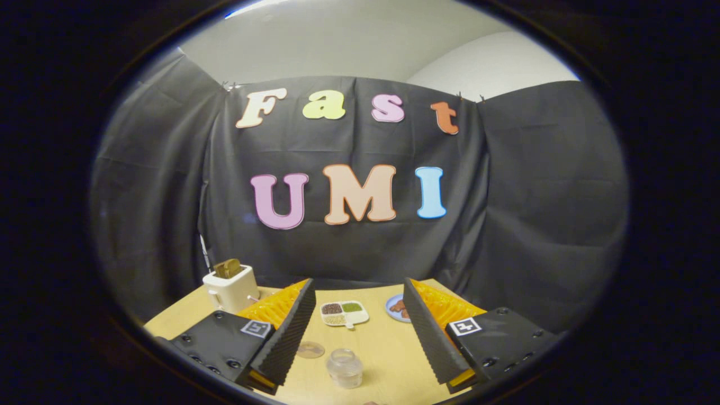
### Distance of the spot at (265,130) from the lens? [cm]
82.4

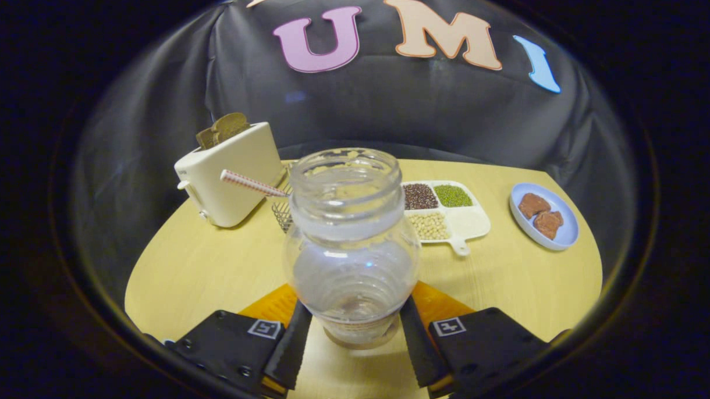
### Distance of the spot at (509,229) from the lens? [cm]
24.1

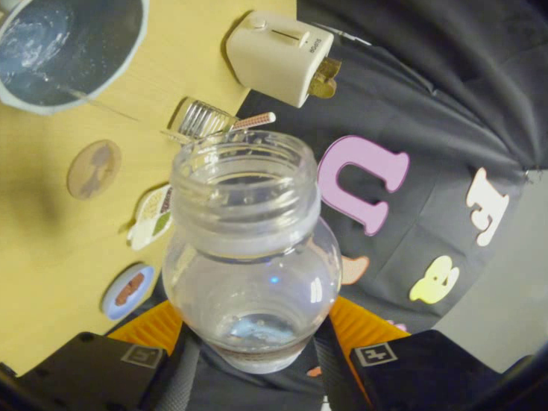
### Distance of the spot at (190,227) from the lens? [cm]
7.0

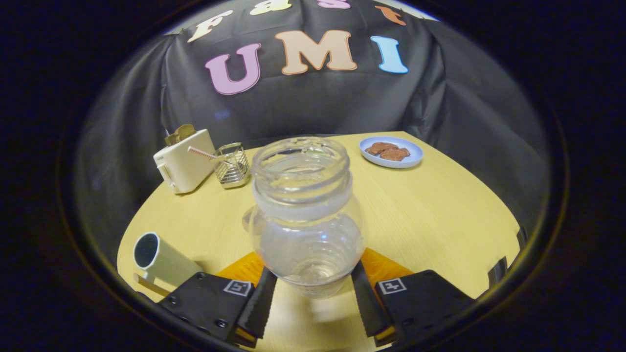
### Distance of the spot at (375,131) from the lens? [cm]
70.7

